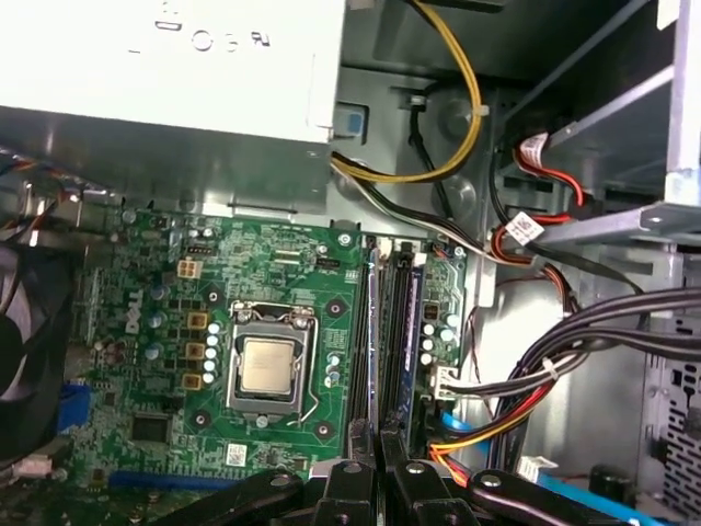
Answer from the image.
Prompt: In three-dimensional space, how far apart are the CPU at (268, 366) and the spot at pixel (539, 490) (m)?
Response: A string stretched from the CPU at (268, 366) to the spot at pixel (539, 490) would measure 0.190 metres.

Prompt: What's the distance to the spot at pixel (98, 93) from the camera position (m)?
Response: The range from the camera to the spot at pixel (98, 93) is 0.127 metres.

Prompt: What is the direct line distance between the spot at pixel (98, 93) and the spot at pixel (104, 504) (m)?
Response: A string stretched from the spot at pixel (98, 93) to the spot at pixel (104, 504) would measure 0.210 metres.

Prompt: From the camera's point of view, which is nearer: the CPU at (268, 366) or the spot at pixel (533, 23)?
Response: Weighing the CPU at (268, 366) against the spot at pixel (533, 23) for camera distance, the nearer is the spot at pixel (533, 23).

Prompt: What's the z-distance of the spot at pixel (539, 490) from the camera (m)?
Response: From the viewpoint of this photo, the spot at pixel (539, 490) is 0.095 metres away.

Prompt: What's the camera depth reading for the spot at pixel (462, 241) (m)?
Response: The scene depth at the spot at pixel (462, 241) is 0.267 metres.

Prompt: How far away from the viewer does the spot at pixel (288, 492) sit (m)?
Response: The depth of the spot at pixel (288, 492) is 0.095 metres.

Prompt: I want to know how far the spot at pixel (411, 98) is from the camera. [m]
Response: The distance from the camera to the spot at pixel (411, 98) comes out to 0.285 metres.

